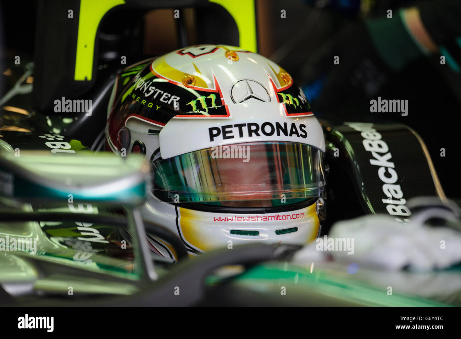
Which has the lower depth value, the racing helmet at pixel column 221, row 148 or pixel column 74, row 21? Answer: racing helmet at pixel column 221, row 148
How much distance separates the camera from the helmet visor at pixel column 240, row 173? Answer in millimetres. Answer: 934
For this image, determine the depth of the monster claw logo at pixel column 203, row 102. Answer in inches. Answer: 37.3
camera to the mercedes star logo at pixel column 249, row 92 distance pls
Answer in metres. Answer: 0.955
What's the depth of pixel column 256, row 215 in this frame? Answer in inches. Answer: 36.3
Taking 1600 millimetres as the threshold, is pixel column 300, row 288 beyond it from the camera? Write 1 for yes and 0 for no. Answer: 0
